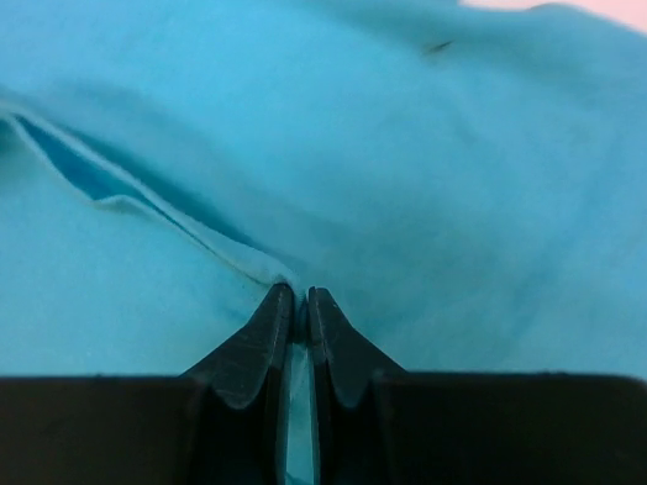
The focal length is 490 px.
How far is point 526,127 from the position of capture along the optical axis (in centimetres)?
19.0

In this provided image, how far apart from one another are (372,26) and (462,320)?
0.117 metres

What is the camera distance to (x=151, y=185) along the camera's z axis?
18.0 cm

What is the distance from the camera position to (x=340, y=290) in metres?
0.185

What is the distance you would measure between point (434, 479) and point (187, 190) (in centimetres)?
16.6

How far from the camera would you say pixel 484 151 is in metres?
0.188

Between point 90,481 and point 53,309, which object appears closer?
point 90,481

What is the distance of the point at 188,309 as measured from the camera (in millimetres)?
179

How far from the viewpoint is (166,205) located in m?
0.177

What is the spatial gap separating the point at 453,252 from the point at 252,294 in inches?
3.06

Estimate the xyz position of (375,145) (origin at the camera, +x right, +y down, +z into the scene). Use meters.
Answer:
(0.020, -0.037, 0.186)

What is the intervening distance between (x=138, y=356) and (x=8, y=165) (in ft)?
0.285

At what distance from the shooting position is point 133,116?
7.10 inches

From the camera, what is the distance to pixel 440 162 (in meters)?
0.187

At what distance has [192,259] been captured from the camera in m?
0.180

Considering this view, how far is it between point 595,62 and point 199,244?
0.167 m

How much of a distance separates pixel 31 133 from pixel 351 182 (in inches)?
4.79

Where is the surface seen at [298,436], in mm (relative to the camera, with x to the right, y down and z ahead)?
(-9, 69, 174)

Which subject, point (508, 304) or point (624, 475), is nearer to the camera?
point (624, 475)

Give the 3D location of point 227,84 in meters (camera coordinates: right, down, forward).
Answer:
(-0.037, -0.061, 0.183)
